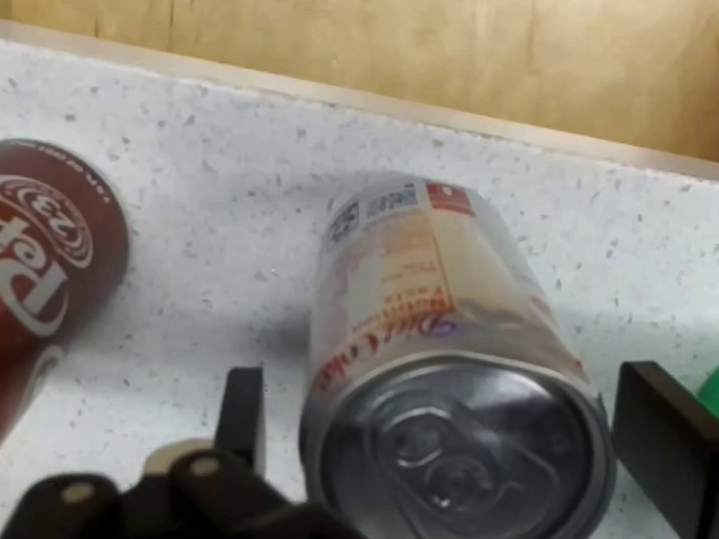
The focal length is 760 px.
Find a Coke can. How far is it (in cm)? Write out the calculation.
Position in the image: (436, 293)
Edge pixels: (308, 362), (595, 389)
Size in the image = sqrt((595 - 308)^2 + (389 - 362)^2) = 288 px
Real size ≈ 5.4 cm
Distance from the camera = focal length * real size / size in the image = 760 * 5.4 / 288 = 14.2 cm
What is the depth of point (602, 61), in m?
0.344
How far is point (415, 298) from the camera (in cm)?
15.1
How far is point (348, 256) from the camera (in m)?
0.183
